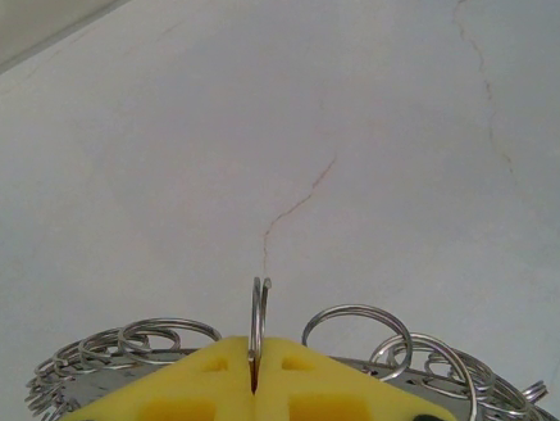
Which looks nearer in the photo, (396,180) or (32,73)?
(396,180)

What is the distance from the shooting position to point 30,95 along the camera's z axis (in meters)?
0.410

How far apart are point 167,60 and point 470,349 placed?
0.309 meters

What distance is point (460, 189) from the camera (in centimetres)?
31.4

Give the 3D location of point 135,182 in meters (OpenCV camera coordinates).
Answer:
(-0.101, -0.019, 0.346)

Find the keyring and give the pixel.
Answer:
(259, 313)

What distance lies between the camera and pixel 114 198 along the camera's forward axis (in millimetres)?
342

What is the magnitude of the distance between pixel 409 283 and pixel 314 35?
0.728ft

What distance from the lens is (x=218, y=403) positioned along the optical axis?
0.233ft

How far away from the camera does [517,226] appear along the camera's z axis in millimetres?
297

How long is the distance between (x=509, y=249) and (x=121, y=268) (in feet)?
0.750

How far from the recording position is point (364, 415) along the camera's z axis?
0.235ft

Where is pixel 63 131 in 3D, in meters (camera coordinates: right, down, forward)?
(-0.170, -0.062, 0.382)

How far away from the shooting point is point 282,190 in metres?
0.329

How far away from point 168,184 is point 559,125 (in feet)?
0.850

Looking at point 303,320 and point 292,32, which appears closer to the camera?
point 303,320

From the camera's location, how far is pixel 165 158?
1.164 feet

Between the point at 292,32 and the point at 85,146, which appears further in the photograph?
the point at 292,32
